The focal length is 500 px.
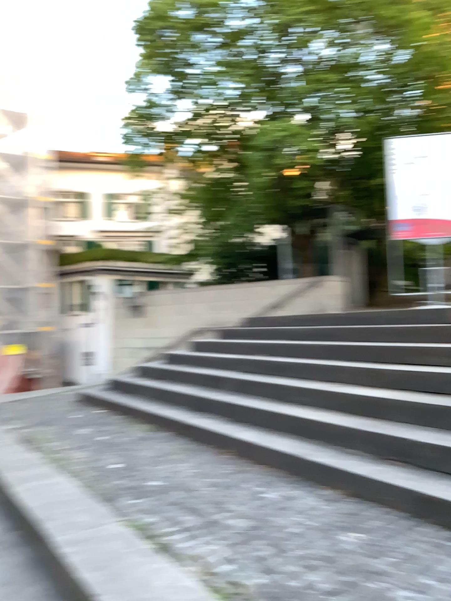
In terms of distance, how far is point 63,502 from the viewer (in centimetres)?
288

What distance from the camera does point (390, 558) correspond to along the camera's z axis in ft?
6.56

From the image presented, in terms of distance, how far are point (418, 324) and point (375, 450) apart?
2.05 m

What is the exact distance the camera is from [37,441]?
14.2ft

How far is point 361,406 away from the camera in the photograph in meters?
3.65

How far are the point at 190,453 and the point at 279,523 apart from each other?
4.67 feet

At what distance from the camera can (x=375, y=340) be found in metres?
4.82

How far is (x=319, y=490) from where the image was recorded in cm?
282

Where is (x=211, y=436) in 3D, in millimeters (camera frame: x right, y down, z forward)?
(-108, 1180, 4160)

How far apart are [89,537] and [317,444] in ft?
5.36

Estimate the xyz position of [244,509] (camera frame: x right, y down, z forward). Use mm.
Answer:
(101, 1105, 2580)

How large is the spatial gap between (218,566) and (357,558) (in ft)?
1.82

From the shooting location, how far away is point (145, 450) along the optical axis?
3828 mm

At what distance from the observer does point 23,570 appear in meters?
2.34

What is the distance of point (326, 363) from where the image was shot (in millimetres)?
4762

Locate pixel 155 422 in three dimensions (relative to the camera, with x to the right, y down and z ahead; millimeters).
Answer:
(-671, 1243, 4863)
